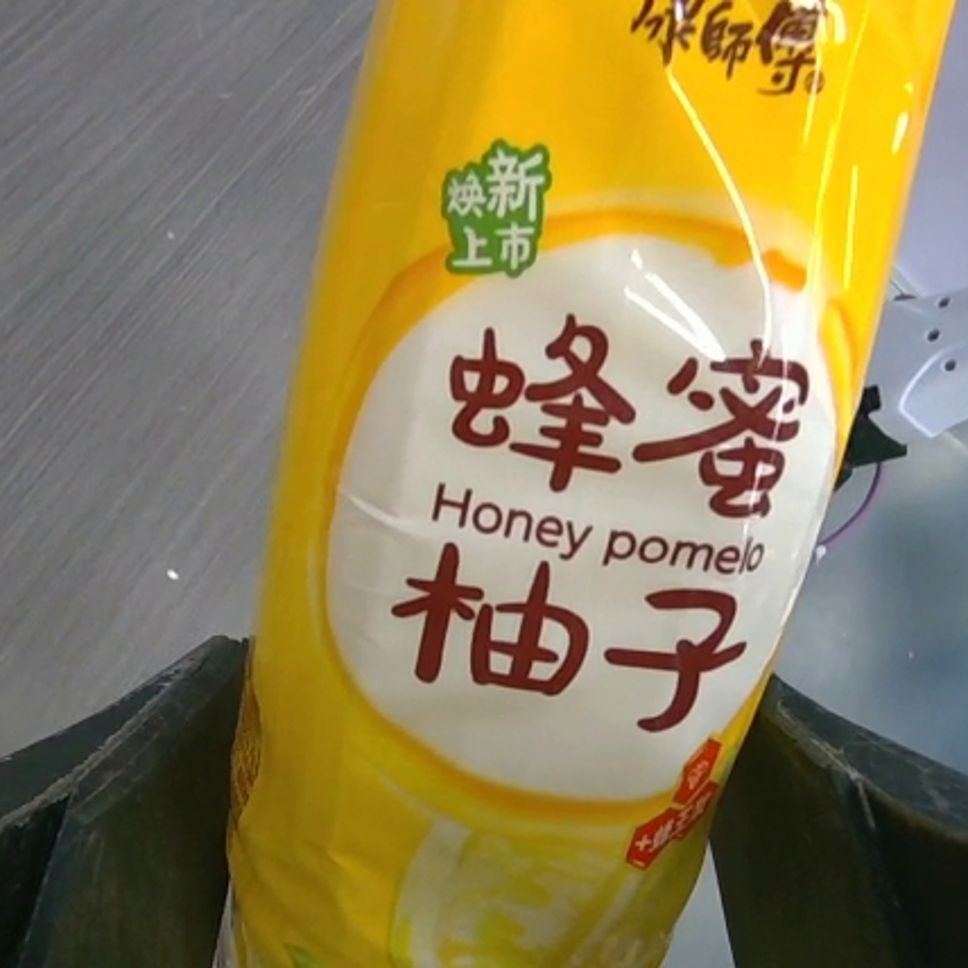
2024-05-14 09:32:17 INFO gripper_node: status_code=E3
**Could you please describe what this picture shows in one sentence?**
A close-up of a bottle with a honey pomelo drink label, positioned between two dark gripper fingers, with a grey surface behind it.

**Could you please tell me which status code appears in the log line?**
The status code in the log line is E3.

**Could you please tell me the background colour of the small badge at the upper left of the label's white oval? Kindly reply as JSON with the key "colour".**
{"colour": "green"}

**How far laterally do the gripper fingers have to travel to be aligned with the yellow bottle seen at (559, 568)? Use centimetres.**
1.0 centimetres to the right

